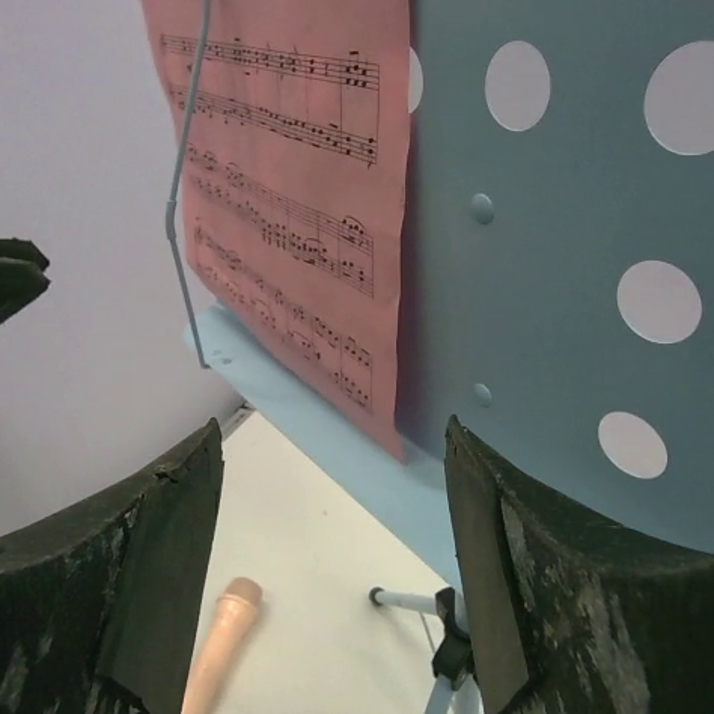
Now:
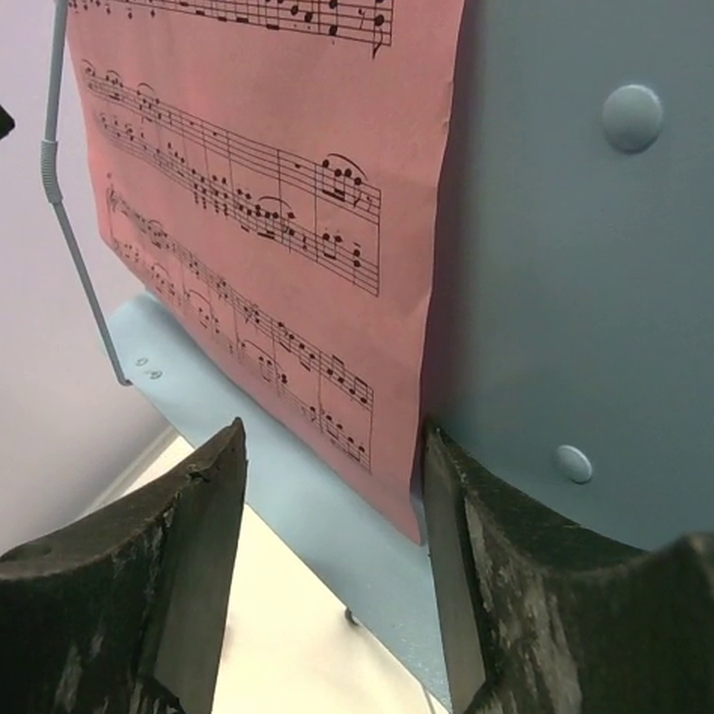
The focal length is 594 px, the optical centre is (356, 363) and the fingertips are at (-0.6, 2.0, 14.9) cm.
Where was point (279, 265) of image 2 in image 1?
[316, 281]
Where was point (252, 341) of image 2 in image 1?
[298, 331]
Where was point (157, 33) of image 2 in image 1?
[243, 136]
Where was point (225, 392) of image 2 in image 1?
[275, 370]
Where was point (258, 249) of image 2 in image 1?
[304, 270]
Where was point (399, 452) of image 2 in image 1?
[387, 396]
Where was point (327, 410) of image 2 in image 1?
[345, 373]
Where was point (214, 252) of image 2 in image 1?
[274, 272]
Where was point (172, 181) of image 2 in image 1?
[247, 225]
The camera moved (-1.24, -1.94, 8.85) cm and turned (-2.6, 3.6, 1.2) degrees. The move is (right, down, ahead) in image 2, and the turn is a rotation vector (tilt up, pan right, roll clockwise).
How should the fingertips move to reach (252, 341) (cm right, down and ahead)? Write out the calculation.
Match in image 1: (298, 331)
Lens distortion: small
Corrected for the turn = (298, 331) rotated by (2.6, -3.6, -1.2) degrees = (259, 305)
Disparity in y = 305 - 341 = -36 px
Pixels from centre = 305 - 363 = -58 px
Depth = (focal length * move down - pixels from centre * move ahead) / disparity = (594 * (-1.94) - (-58) * 8.85) / (-36) = (-1152.36 - (-513.3)) / (-36) = -639.06 / (-36) = 17.8 cm
Right of the camera = (x - centre x) * depth / focal length = (252 - 356) * 17.8 / 594 = -3.1 cm
Down from the camera = (y - centre y) * depth / focal length = (341 - 363) * 17.8 / 594 = -0.7 cm
Offset = (right, down, depth) - fingertips = (-3.1, -0.7, 17.8) - (-0.6, 2.0, 14.9) = (-2.5, -2.7, 2.9) cm
Would closing now pinch that exact spot? no
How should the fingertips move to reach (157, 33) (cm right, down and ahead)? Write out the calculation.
Match in image 1: (243, 136)
Lens distortion: small
Corrected for the turn = (243, 136) rotated by (2.6, -3.6, -1.2) degrees = (196, 104)
Disparity in y = 104 - 33 = 71 px
Pixels from centre = 104 - 363 = -259 px
Depth = (focal length * move down - pixels from centre * move ahead) / disparity = (594 * (-1.94) - (-259) * 8.85) / 71 = (-1152.36 - (-2292.15)) / 71 = 1139.79 / 71 = 16.1 cm
Right of the camera: about -5.5 cm
Down from the camera: about -9.1 cm
Offset = (right, down, depth) - fingertips = (-5.5, -9.1, 16.1) - (-0.6, 2.0, 14.9) = (-4.9, -11.1, 1.2) cm
Would closing now pinch that exact spot? no
